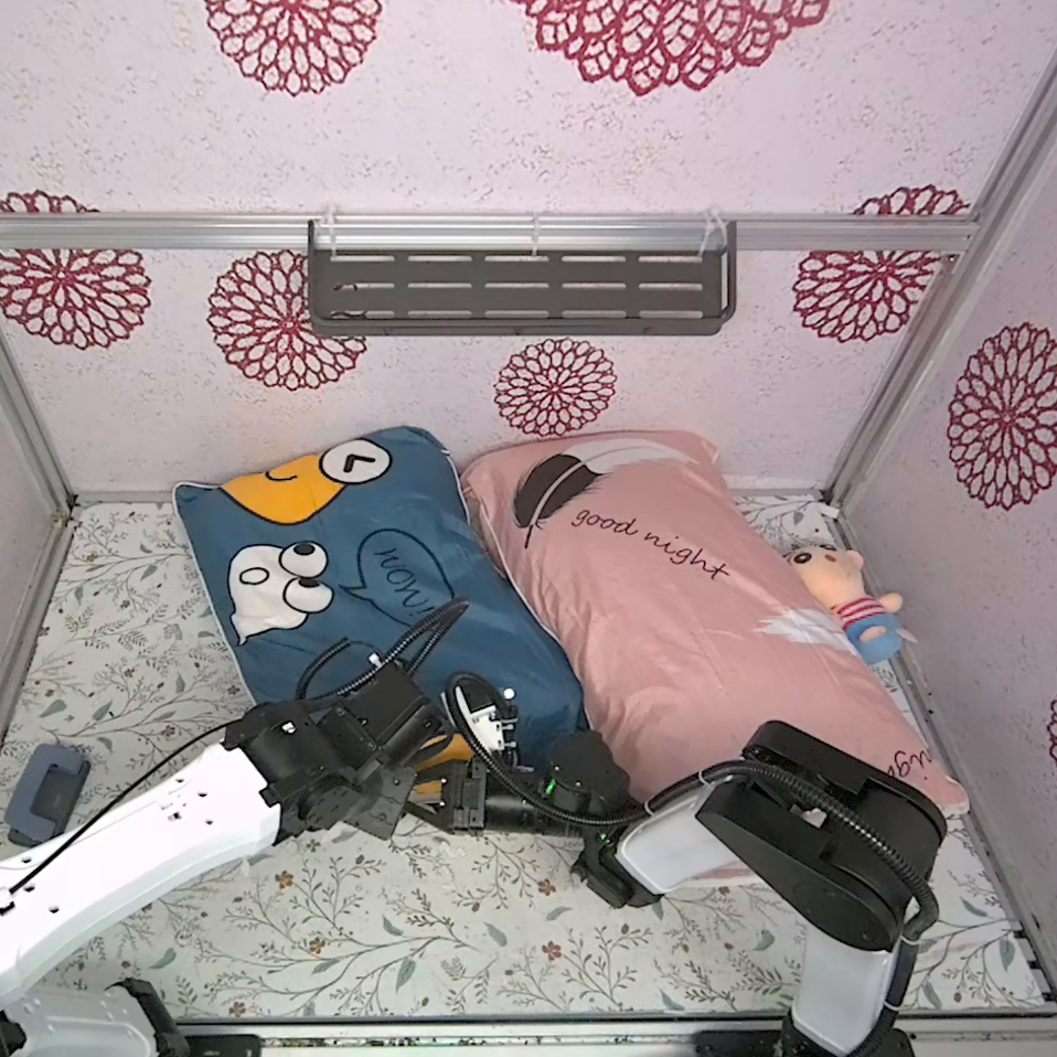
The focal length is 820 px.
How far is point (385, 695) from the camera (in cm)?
60.6
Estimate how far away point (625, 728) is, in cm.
87.6
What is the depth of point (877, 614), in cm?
102.2
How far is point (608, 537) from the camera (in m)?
1.010
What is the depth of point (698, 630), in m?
0.906
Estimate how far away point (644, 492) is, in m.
1.054
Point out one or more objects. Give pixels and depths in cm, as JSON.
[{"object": "blue cartoon pillow", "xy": [313, 569], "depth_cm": 106.7}, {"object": "pink good night pillow", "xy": [684, 629], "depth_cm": 91.2}, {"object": "small plush doll", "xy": [872, 627], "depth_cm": 98.1}]
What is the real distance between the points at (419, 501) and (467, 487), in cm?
11.9
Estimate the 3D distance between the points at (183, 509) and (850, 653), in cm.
88.7
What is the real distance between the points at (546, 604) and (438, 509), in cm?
20.1
